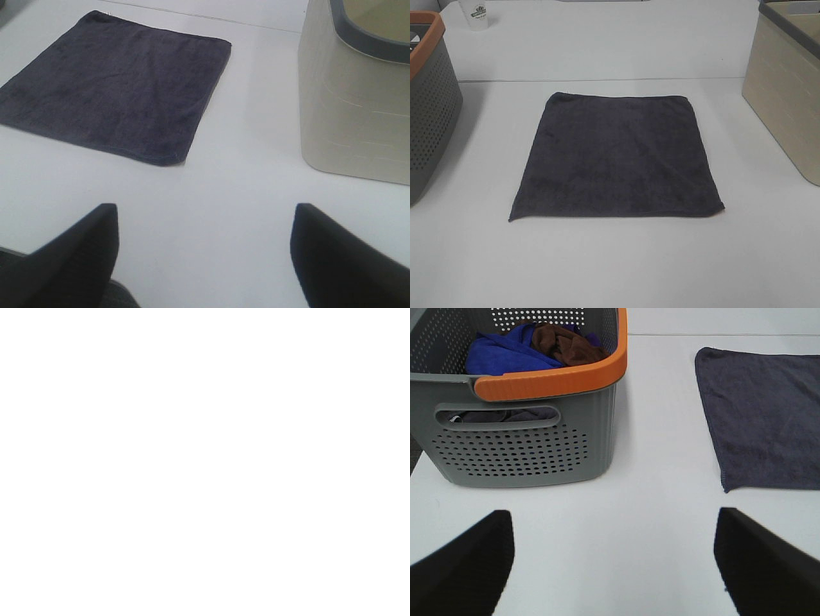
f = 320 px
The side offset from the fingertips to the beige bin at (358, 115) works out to 17.0 cm to the right.
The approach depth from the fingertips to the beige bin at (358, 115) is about 22.9 cm.
